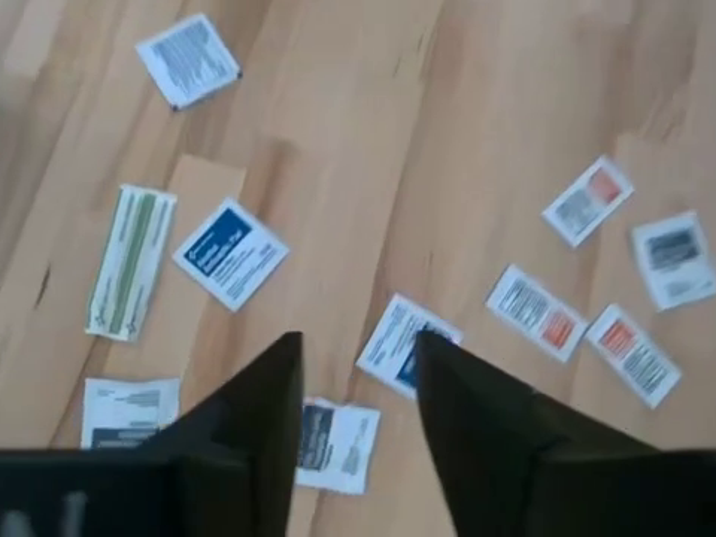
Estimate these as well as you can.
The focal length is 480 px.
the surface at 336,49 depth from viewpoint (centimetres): 31.4
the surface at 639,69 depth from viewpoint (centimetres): 35.6
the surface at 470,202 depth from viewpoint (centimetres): 31.6
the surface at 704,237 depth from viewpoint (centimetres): 34.4
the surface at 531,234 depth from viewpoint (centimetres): 32.0
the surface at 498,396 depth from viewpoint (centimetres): 7.5
